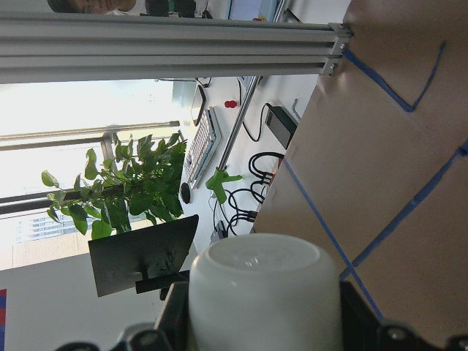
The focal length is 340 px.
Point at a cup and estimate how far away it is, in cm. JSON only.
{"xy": [264, 292], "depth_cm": 10.9}
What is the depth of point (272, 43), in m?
0.421
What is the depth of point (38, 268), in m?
2.430
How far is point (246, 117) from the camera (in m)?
0.951
